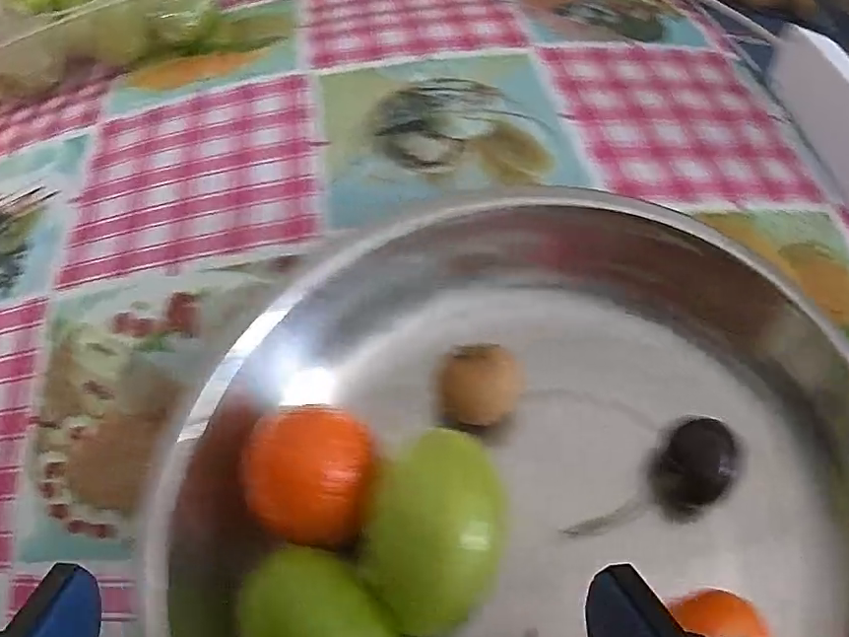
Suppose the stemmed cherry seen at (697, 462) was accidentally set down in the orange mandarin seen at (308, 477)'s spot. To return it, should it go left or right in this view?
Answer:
right
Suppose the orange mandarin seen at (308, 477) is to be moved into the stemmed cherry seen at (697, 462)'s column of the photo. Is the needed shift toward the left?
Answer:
no
